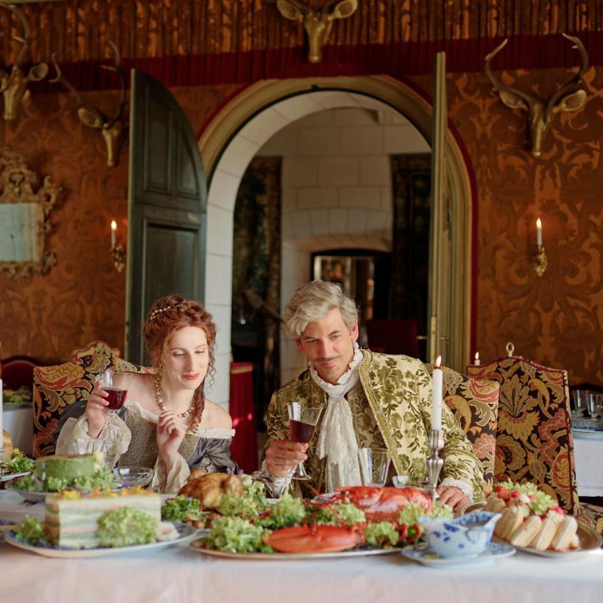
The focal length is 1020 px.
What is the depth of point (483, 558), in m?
1.822
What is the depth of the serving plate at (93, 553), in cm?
186.7
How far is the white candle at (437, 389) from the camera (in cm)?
214.6
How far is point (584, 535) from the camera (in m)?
1.916
